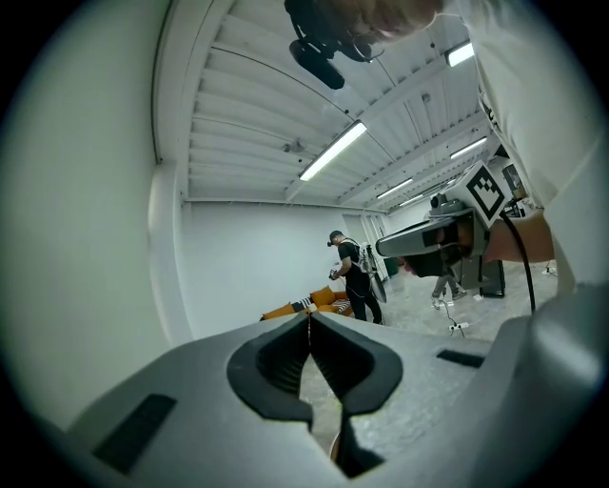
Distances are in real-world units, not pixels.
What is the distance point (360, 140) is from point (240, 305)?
3.46 meters

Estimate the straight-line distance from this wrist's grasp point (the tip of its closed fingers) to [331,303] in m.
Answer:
2.97

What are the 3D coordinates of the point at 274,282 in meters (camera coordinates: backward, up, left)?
(-2.618, -0.741, 0.596)

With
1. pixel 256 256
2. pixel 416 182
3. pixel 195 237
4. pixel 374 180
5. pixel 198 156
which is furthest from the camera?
pixel 416 182

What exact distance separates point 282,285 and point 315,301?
30.33 inches

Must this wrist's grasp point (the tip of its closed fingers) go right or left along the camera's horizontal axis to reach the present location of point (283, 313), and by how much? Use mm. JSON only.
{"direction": "left", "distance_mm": 398}

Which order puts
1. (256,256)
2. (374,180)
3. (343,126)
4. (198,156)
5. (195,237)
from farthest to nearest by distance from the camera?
1. (374,180)
2. (256,256)
3. (195,237)
4. (343,126)
5. (198,156)

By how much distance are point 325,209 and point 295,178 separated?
5.830 ft

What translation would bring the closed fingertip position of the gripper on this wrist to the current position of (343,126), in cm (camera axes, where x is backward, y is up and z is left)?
(-163.3, 177.6, -54.7)

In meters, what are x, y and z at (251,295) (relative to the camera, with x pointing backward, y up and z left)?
(-2.285, -0.899, 0.929)

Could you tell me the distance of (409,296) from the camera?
2609 mm

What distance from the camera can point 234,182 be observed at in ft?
7.51

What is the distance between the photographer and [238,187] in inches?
96.74

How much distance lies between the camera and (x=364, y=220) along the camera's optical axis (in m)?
5.23

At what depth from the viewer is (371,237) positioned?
5068 millimetres

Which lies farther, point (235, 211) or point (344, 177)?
point (344, 177)

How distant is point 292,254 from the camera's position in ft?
10.04

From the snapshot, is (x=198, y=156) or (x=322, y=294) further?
(x=322, y=294)

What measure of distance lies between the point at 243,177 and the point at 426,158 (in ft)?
15.71

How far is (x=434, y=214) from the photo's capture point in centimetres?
13.6

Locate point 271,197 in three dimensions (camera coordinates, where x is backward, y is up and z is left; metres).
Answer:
(-2.930, 0.964, 0.733)

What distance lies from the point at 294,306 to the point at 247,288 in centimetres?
93.5

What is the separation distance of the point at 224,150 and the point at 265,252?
6.061ft

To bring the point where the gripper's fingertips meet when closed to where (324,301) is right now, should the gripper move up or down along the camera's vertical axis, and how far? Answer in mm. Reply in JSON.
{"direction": "down", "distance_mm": 1134}

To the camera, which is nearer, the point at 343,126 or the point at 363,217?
the point at 343,126

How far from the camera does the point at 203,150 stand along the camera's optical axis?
1.42 meters

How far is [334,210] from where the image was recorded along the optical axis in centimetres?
463.1
